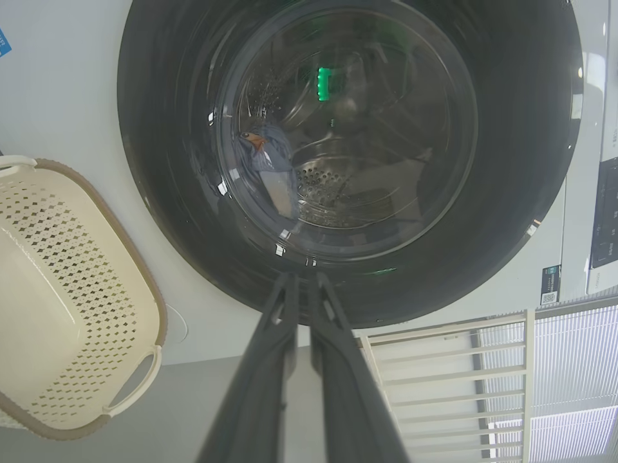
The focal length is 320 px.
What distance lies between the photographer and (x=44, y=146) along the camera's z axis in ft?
1.219

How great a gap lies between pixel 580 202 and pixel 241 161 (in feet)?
1.323

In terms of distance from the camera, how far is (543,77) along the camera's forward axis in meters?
0.264

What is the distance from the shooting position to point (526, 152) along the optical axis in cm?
30.0

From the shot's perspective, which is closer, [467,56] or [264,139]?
[467,56]

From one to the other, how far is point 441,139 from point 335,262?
193 millimetres

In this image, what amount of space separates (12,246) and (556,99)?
640 mm

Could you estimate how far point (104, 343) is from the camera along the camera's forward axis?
17.35 inches

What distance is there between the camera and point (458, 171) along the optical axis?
0.344 meters

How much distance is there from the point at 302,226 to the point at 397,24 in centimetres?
25.7

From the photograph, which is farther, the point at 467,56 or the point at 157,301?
the point at 157,301

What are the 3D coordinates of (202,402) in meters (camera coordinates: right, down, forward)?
(-0.224, 0.361, 0.656)

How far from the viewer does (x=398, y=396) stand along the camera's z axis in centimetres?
151.7

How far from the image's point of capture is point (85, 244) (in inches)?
16.23

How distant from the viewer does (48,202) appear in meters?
0.379

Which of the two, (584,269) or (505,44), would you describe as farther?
(584,269)

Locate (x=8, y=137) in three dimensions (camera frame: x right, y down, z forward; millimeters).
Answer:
(-375, -118, 370)

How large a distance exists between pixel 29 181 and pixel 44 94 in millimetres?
101

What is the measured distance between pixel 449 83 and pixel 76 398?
553 mm

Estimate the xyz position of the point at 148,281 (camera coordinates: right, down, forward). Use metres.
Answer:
(-0.227, 0.071, 0.438)

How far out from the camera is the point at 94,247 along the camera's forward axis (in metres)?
0.415
